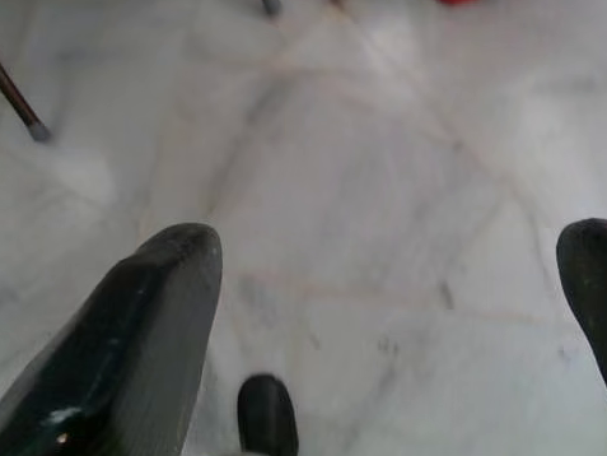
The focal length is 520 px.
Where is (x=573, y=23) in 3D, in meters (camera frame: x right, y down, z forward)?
(0.423, -0.320, 0.782)

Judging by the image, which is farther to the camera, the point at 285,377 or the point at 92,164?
the point at 92,164

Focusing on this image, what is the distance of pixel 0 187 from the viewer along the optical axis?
32.49 inches

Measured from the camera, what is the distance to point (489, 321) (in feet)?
2.150

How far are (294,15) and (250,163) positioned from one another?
0.247 metres

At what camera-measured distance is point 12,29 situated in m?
0.846

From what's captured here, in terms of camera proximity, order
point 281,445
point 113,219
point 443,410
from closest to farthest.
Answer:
point 281,445 < point 443,410 < point 113,219

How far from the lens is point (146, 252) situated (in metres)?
0.079

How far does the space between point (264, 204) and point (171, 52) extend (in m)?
0.301

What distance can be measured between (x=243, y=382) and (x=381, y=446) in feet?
0.628

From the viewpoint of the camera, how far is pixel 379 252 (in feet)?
2.233

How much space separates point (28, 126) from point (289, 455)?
24.31 inches

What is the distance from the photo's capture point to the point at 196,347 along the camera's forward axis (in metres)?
0.089

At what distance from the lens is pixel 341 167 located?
2.371 ft

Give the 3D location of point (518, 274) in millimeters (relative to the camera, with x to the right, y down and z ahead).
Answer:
(275, 59, 659)

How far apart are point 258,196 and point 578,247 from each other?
654mm

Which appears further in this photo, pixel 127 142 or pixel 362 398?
pixel 127 142

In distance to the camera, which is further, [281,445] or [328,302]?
[328,302]

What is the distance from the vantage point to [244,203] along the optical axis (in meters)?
0.737

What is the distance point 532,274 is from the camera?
0.658 m

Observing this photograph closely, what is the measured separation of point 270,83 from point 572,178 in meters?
0.448

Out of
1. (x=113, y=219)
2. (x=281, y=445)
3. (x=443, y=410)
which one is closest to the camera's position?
(x=281, y=445)

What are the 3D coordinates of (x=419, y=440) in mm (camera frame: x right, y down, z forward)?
(145, 265, 656)
